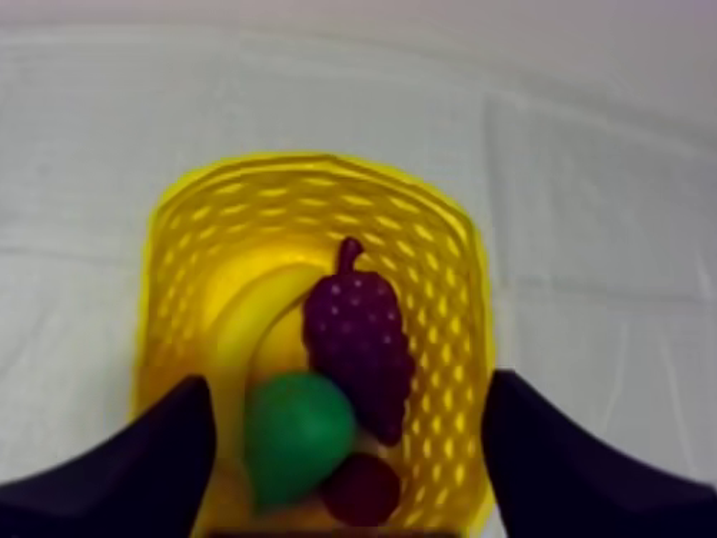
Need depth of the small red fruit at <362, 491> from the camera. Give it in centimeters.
about 29.0 centimeters
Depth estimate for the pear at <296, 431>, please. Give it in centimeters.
about 27.7 centimeters
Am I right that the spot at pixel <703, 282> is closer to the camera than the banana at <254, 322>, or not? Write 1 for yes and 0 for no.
0
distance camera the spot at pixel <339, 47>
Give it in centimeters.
about 45.5 centimeters
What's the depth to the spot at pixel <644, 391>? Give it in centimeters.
about 41.1 centimeters
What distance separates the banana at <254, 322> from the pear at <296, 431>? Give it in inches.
about 3.7 inches
